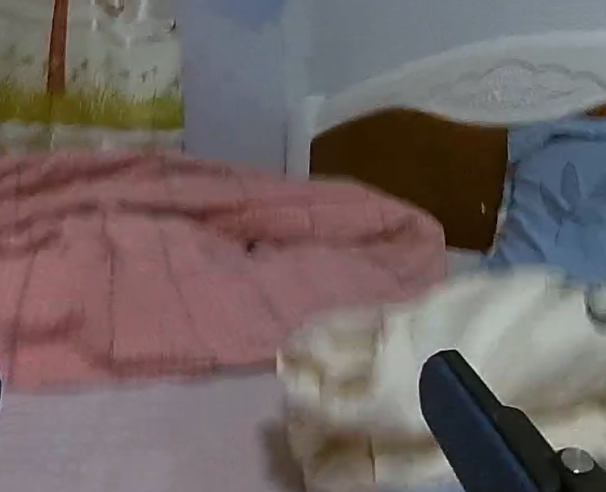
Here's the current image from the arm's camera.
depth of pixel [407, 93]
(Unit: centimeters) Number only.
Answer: 121.5
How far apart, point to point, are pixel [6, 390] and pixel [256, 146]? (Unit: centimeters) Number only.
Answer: 115.4
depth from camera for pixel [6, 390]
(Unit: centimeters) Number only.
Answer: 42.1
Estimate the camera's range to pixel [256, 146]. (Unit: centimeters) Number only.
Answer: 147.1
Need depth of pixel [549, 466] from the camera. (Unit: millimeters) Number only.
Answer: 75
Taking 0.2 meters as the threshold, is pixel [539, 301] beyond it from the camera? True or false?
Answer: True.
